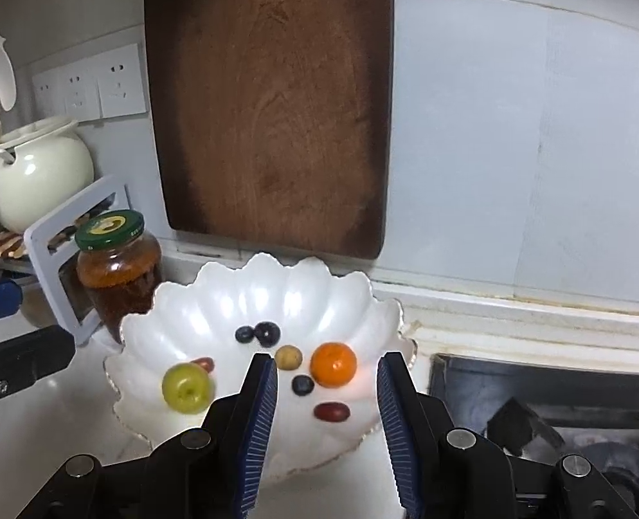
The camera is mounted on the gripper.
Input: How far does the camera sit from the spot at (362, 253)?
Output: 0.405 m.
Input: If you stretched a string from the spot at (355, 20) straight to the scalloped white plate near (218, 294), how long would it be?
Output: 0.323 m.
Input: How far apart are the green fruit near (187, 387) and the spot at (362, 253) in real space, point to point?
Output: 0.216 m.
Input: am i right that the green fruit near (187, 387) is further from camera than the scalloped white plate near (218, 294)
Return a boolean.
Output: False
